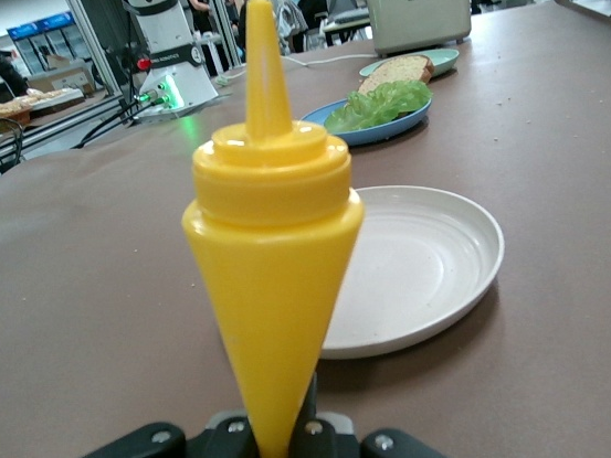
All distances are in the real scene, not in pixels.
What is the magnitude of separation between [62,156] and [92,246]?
0.597 meters

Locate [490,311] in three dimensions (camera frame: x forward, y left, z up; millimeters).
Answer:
(253, -112, -50)

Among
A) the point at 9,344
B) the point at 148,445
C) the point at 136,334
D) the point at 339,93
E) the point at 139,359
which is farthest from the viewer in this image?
the point at 339,93

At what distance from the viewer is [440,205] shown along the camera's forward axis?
1.124 feet

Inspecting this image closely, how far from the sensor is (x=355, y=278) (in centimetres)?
30.8

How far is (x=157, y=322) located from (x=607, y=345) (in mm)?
294

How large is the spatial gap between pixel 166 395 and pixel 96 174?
60.8cm

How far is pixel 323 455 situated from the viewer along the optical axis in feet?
0.338

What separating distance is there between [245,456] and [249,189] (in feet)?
0.219

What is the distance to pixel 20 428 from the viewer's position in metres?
0.265

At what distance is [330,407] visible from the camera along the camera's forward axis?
22.1cm

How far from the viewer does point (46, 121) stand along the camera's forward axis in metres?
1.682

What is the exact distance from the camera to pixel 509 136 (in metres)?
0.484

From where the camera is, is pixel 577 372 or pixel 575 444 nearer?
pixel 575 444

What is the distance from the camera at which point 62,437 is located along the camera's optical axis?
0.821 ft

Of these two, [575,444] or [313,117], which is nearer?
[575,444]

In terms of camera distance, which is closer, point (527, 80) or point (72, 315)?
point (72, 315)

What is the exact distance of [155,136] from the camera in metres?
0.925

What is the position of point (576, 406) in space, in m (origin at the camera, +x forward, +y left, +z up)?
(0.189, -0.125, -0.082)

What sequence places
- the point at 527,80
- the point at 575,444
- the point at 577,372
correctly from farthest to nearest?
the point at 527,80, the point at 577,372, the point at 575,444

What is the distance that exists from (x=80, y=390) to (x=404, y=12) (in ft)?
3.510

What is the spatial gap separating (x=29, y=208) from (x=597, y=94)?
2.727ft

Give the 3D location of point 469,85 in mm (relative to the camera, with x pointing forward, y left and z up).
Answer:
(709, -273, 240)
